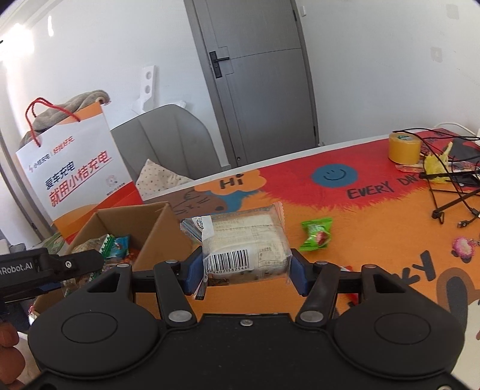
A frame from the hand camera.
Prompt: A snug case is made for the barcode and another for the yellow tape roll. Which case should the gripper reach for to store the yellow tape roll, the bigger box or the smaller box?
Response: The bigger box.

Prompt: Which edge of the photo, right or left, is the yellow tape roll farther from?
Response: Left.

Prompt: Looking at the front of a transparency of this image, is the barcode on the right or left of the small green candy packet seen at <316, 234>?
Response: Left.

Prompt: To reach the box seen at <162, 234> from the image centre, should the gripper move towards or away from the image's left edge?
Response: Towards.

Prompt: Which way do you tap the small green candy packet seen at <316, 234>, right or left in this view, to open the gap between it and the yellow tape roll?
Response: Left.

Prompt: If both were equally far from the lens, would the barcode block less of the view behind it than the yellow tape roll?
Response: Yes.

